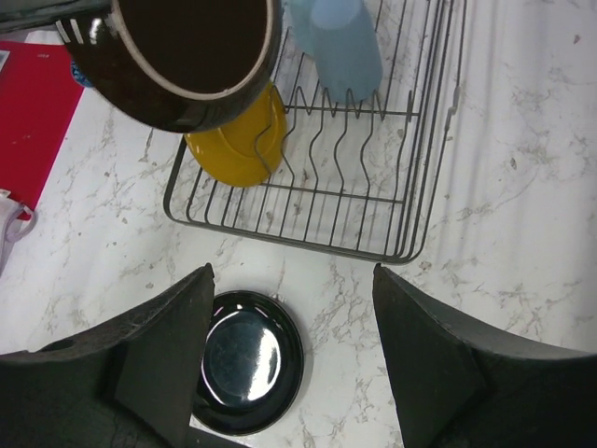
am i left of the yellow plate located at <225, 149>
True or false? False
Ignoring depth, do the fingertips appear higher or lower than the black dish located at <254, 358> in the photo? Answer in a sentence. In the photo, the fingertips appear higher than the black dish located at <254, 358>.
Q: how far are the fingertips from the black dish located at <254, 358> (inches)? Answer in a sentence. The gap between the jaw tips and the black dish located at <254, 358> is about 11.4 in.
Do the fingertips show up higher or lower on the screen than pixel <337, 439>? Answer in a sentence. In the frame, the fingertips appear higher than pixel <337, 439>.
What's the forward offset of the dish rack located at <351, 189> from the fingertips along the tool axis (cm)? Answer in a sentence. Measured along the approach axis, the fingertips are short of the dish rack located at <351, 189> by 23.5 cm.
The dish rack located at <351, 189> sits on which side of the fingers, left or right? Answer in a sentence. The lateral correction needed for the dish rack located at <351, 189> is to the right.
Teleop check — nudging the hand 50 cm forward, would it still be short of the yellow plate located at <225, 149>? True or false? False
